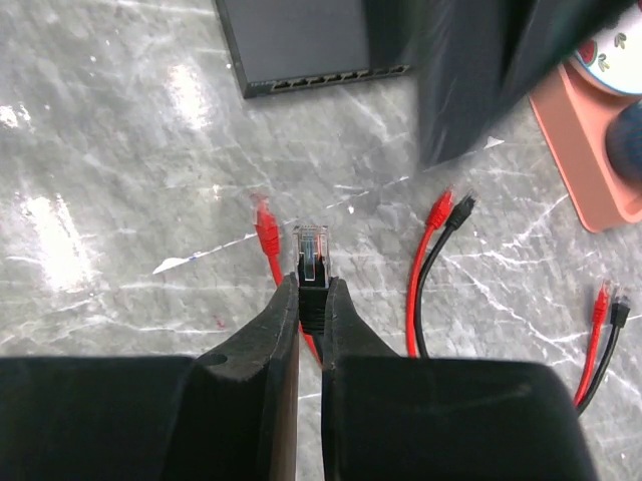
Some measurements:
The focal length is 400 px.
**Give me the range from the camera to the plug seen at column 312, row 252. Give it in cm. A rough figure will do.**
It's roughly 13 centimetres from the lens.

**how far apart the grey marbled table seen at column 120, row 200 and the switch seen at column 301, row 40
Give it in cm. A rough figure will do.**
Approximately 17 centimetres.

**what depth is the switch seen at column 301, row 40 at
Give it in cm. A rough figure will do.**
Roughly 29 centimetres.

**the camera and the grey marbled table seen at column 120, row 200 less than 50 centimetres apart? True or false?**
true

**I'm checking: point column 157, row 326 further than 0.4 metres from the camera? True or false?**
false

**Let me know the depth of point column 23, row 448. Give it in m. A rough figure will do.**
Estimated at 0.03 metres.

